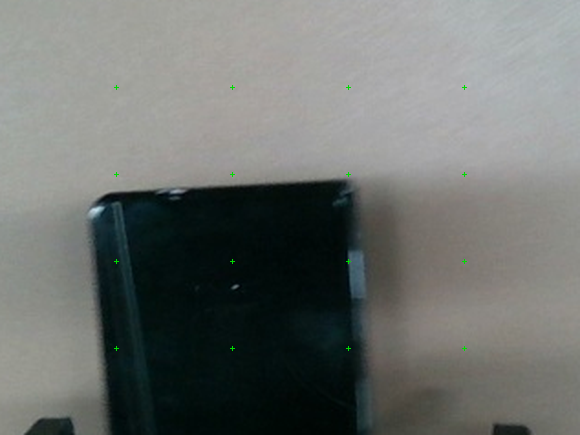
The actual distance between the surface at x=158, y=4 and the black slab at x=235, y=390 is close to 103 millimeters.
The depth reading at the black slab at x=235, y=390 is 180 millimeters.
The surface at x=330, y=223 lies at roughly 170 millimeters from the camera.
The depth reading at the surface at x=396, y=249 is 186 millimeters.
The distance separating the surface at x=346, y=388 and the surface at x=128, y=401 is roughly 56 millimeters.
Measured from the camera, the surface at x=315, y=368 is 175 millimeters away.
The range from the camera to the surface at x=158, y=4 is 190 millimeters.
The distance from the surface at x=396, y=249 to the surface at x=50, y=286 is 99 millimeters.
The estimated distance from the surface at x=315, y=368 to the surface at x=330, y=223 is 36 millimeters.
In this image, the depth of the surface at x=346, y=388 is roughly 174 millimeters.
